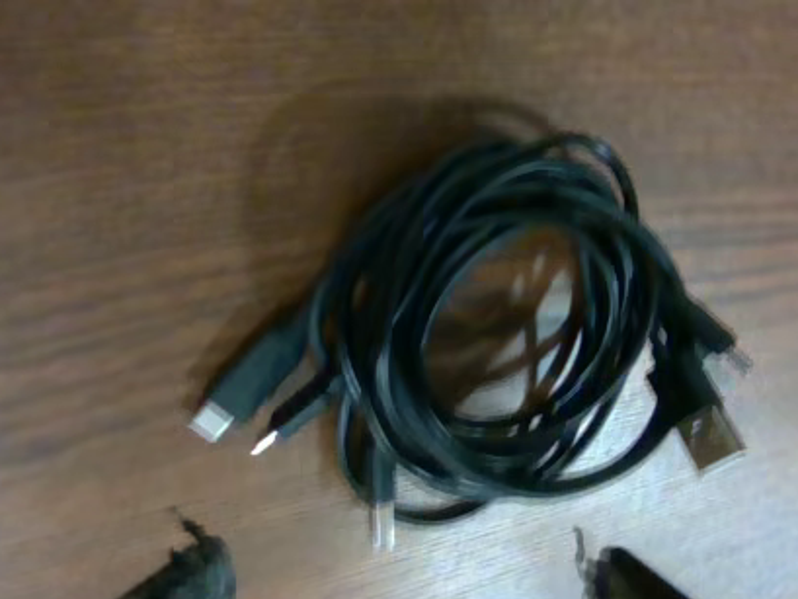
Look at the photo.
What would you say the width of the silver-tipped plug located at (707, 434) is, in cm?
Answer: 1.3 centimeters
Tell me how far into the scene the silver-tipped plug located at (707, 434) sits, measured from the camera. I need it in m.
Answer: 0.152 meters
